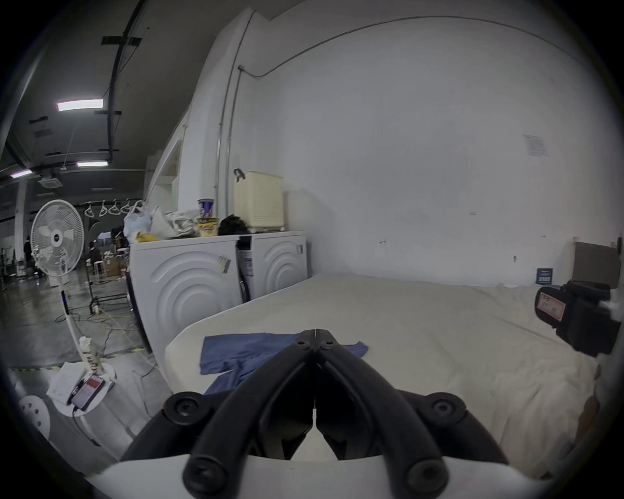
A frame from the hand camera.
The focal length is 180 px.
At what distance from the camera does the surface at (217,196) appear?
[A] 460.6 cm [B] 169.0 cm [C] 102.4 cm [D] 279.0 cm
B
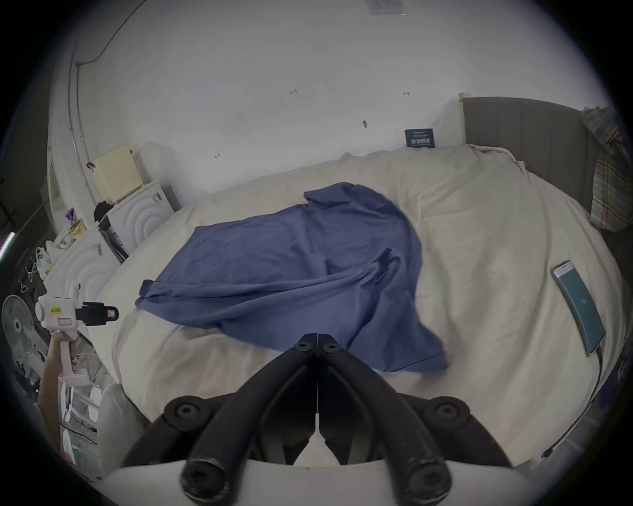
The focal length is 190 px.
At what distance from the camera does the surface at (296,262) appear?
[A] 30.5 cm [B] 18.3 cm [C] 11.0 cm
A
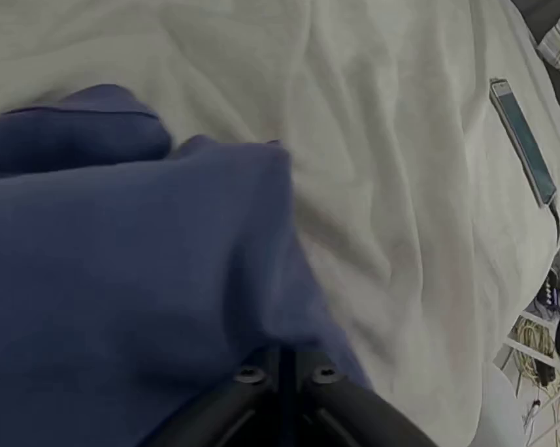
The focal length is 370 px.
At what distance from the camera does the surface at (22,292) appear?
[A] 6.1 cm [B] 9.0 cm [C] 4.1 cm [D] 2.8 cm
B
